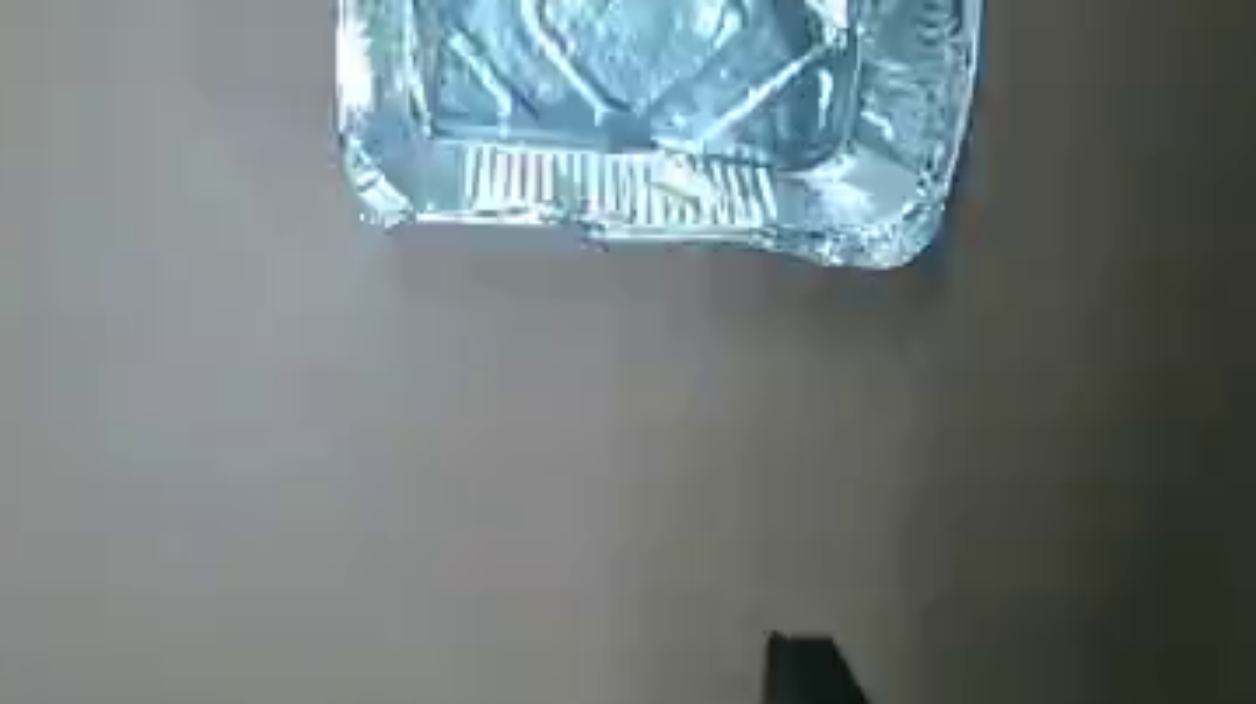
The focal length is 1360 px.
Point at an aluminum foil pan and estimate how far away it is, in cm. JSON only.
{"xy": [631, 40], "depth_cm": 52.4}
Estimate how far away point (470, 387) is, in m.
0.570
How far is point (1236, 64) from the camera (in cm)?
50.9
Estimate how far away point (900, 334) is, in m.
0.547
